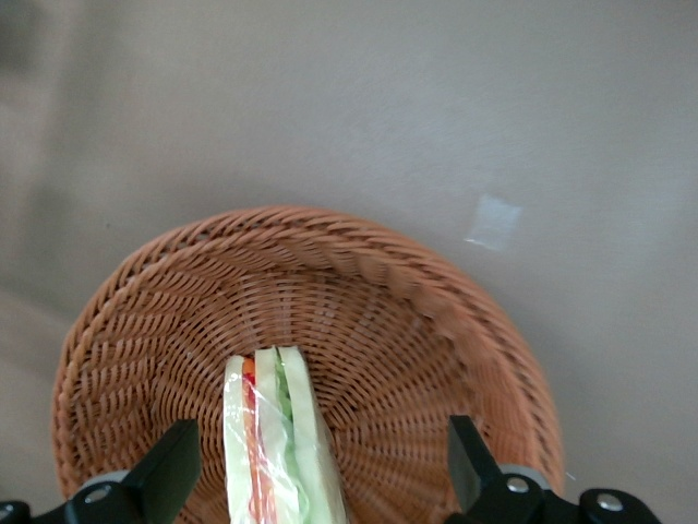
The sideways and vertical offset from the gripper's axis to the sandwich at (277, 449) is 0.026m to the left and 0.050m down.
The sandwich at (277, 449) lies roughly 0.074m from the fingertips.
